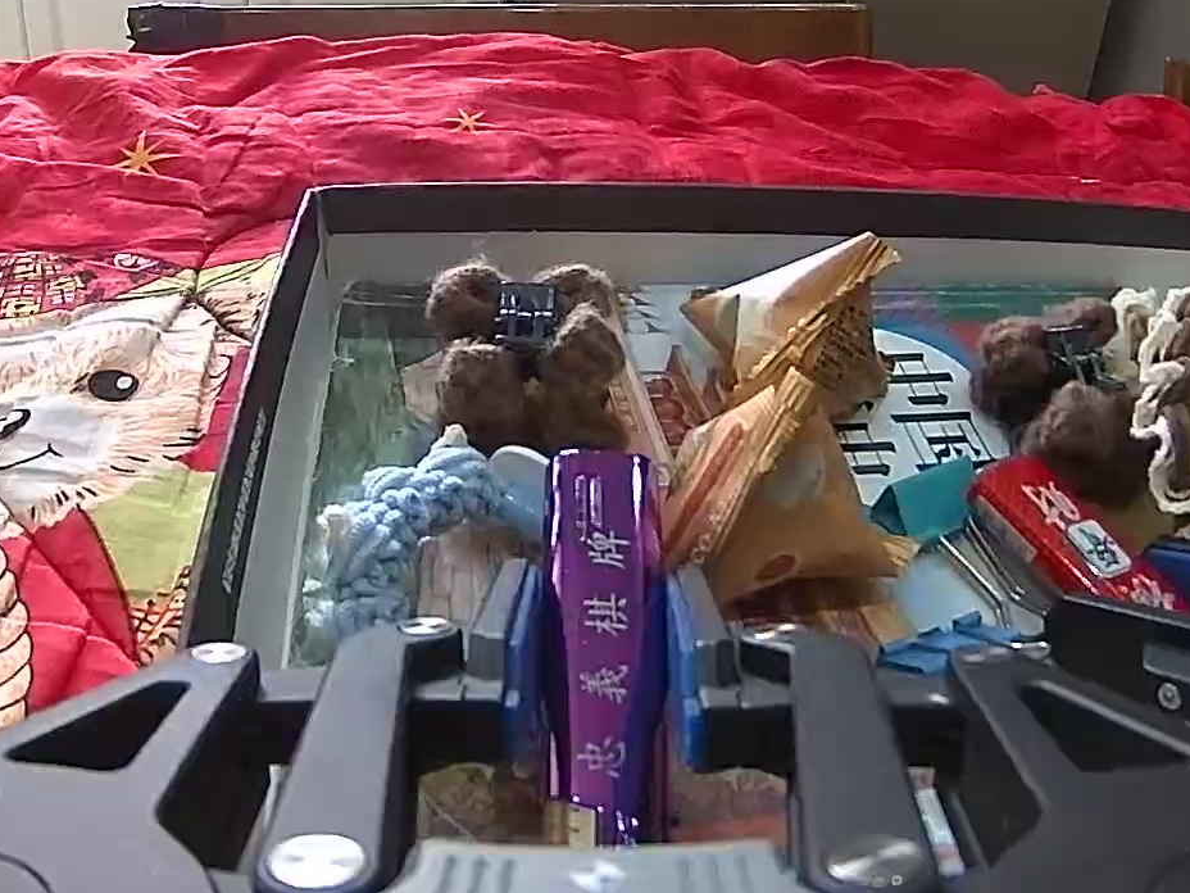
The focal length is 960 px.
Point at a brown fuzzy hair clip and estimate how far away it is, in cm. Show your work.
Pixel: (535, 354)
Endpoints: (441, 359), (625, 356)
Size in the image = √((625 - 441)² + (359 - 356)²) = 184 px
Actual size ≈ 4.0 cm
Distance = focal length · actual size / size in the image = 960 · 4.0 / 184 = 20.9 cm
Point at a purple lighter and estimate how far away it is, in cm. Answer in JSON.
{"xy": [607, 631], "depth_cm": 13.1}
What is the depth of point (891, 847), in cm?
6.1
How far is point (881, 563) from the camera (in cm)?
18.7
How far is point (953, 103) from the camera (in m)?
0.455
